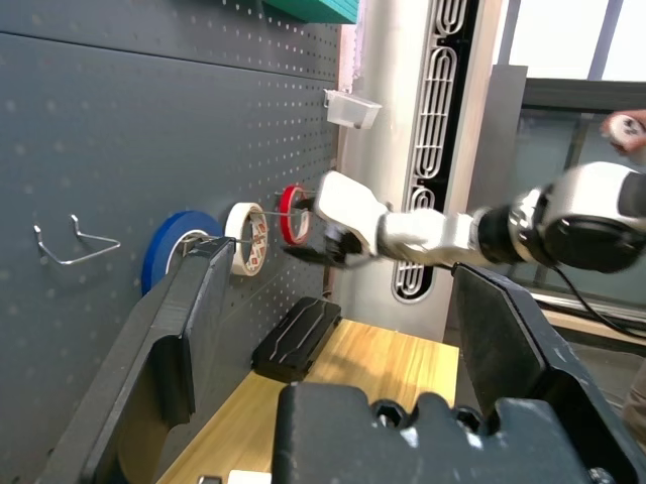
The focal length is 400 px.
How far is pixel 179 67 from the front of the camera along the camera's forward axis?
0.352 m

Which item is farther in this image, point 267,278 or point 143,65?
point 267,278

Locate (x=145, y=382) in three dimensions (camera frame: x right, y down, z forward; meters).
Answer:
(-0.032, 0.025, 0.073)

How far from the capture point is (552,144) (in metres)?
1.586

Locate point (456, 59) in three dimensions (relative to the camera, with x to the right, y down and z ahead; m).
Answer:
(0.281, -0.378, 0.786)

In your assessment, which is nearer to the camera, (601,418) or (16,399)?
(601,418)

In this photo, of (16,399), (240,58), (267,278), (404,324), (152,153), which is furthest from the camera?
(404,324)

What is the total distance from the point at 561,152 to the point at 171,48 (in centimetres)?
169.4

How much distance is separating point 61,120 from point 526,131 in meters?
1.730

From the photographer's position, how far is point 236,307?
505 mm

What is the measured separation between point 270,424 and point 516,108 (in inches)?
50.69

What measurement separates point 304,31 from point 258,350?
1.550 ft

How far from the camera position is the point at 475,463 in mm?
56

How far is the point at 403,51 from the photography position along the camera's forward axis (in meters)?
0.747

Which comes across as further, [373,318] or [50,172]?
[373,318]

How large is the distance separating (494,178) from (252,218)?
1.159 m

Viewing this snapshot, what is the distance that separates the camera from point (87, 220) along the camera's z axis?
28.7 cm

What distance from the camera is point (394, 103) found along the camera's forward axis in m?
0.779

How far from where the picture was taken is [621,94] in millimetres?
1480

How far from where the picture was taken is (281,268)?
60.7 cm

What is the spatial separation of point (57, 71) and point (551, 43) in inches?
71.81

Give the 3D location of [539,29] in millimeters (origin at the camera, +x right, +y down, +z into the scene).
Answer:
(881, -863, 1531)

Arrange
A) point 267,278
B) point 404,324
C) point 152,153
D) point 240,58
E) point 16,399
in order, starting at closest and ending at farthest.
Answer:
point 16,399, point 152,153, point 240,58, point 267,278, point 404,324
